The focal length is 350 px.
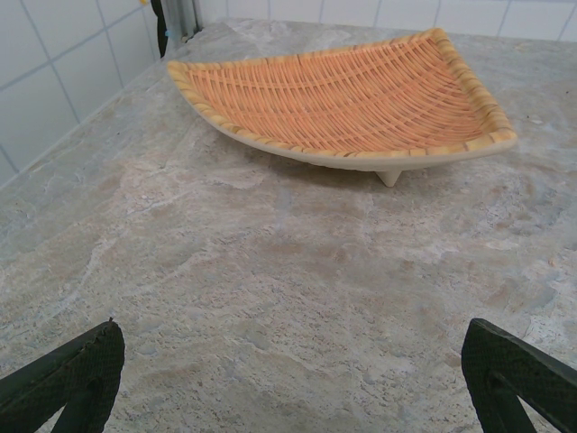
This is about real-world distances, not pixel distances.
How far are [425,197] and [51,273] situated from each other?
0.21 meters

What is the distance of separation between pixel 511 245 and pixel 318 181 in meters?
0.11

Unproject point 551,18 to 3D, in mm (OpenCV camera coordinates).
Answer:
(315, -238, 418)

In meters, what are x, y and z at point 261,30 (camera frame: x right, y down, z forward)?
(-0.032, -0.235, 0.439)

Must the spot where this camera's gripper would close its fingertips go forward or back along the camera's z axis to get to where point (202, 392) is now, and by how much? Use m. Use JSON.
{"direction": "forward", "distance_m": 0.040}

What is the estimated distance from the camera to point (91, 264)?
0.18 metres

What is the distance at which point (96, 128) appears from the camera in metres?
0.28

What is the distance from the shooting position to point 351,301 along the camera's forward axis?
0.539 feet

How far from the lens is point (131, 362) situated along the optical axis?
0.14 m

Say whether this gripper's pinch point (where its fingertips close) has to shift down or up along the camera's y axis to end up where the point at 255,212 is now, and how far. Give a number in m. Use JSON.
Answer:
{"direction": "up", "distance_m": 0.036}

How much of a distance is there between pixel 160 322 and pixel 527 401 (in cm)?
13.7

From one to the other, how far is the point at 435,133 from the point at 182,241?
17.2 cm

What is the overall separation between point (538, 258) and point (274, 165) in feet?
0.53

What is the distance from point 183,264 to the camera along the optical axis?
0.590ft

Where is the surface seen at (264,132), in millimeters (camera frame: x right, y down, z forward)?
(-16, -58, 241)

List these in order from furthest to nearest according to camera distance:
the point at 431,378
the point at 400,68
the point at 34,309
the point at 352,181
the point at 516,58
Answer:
1. the point at 516,58
2. the point at 400,68
3. the point at 352,181
4. the point at 34,309
5. the point at 431,378

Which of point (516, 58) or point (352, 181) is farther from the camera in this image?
point (516, 58)

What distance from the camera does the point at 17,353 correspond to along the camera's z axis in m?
0.15

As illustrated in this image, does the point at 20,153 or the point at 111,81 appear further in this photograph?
the point at 111,81

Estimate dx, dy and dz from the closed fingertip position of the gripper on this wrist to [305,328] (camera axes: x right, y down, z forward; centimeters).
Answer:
(0.6, 1.6, 5.9)

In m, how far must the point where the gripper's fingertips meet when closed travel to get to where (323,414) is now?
0.05

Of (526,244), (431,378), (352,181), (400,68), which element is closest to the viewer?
(431,378)

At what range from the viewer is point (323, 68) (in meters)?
0.31

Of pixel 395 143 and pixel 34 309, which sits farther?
pixel 395 143

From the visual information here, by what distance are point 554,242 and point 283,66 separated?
23.5cm

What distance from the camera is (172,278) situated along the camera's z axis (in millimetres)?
174

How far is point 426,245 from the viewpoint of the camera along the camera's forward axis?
7.41 inches
